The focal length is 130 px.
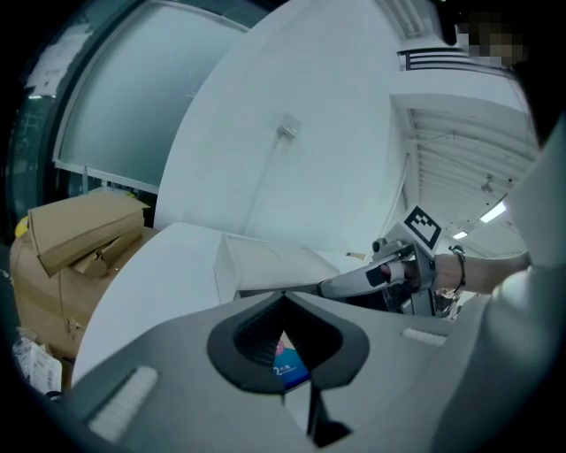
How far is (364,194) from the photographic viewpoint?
1026 millimetres

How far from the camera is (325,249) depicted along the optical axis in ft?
3.22

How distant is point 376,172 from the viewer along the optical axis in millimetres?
1031

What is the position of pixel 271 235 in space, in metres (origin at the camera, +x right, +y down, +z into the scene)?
(-0.055, 0.048, 0.655)

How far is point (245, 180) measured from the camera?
19.34 inches

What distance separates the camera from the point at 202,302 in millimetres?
187

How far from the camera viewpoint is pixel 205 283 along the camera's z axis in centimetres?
22.6

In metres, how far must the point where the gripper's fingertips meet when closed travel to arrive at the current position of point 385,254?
0.16

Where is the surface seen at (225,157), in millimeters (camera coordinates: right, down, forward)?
(-202, -245, 420)

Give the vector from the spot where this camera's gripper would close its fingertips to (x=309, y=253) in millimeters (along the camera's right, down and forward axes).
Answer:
(64, 20, 238)

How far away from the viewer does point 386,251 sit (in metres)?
0.17

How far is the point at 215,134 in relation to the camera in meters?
0.37

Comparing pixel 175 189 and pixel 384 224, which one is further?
pixel 384 224

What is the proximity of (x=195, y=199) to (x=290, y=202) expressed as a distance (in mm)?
412

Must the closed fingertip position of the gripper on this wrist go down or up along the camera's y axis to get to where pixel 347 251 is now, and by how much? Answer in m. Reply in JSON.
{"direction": "down", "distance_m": 0.198}

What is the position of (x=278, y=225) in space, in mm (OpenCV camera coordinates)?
(-24, -5, 652)

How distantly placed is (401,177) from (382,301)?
7.598ft

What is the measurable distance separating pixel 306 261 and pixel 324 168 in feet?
1.89

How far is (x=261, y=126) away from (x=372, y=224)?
1.53 metres

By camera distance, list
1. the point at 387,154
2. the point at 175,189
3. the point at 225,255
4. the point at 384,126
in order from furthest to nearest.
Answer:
1. the point at 387,154
2. the point at 384,126
3. the point at 175,189
4. the point at 225,255

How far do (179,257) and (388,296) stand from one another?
404mm

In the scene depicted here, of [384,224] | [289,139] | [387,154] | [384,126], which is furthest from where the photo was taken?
[384,224]

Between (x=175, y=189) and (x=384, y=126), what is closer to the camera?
(x=175, y=189)

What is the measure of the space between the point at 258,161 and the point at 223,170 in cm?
14.2

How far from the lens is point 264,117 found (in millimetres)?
429

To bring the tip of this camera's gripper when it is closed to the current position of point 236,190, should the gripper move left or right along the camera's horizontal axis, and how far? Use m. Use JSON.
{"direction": "left", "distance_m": 0.186}

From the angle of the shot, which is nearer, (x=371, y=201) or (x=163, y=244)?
(x=163, y=244)
